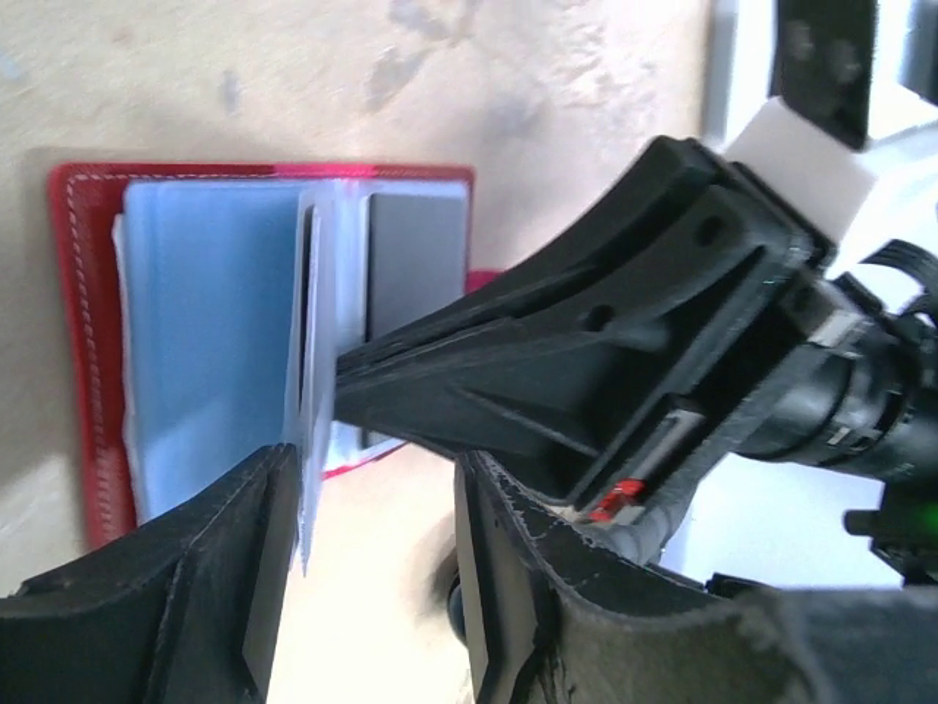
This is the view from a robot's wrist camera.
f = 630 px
Operator: How far left or right of the fingertips is the red card holder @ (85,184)? Answer in a sentence.
Robot: The left/right gap between the gripper fingers and the red card holder measures 0.062 meters left.
Operator: Distance the end effector must still advance to draw level with the red card holder? Answer in a sentence.
Robot: Ignoring sideways offset, the red card holder is ahead of the fingertips along the tool axis by 0.037 meters.
